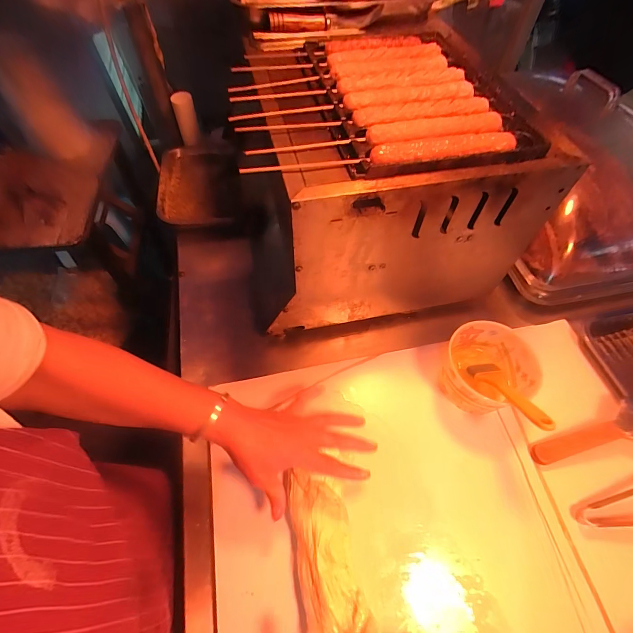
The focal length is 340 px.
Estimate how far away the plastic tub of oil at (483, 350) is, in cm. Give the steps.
Edges: (439, 377), (542, 377)
Real size ~ 14.6 cm
Apparent size = 542 - 439 = 103 px
Distance from the camera = focal length * real size / apparent size = 340 * 14.6 / 103 = 48.2 cm
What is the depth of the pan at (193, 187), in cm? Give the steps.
Edges: (157, 186), (240, 186)
Real size ~ 16.9 cm
Apparent size = 240 - 157 = 83 px
Distance from the camera = focal length * real size / apparent size = 340 * 16.9 / 83 = 69.2 cm
